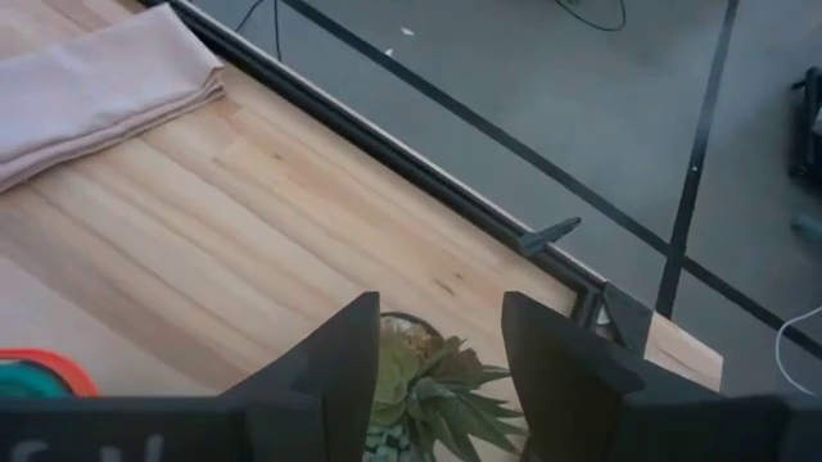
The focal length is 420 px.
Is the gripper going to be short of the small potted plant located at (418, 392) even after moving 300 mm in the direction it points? No.
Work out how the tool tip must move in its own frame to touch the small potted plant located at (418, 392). 4 mm left, then 144 mm down, then 129 mm forward.
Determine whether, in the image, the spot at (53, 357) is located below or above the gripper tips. Below.
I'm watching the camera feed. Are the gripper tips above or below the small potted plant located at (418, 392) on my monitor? Above.
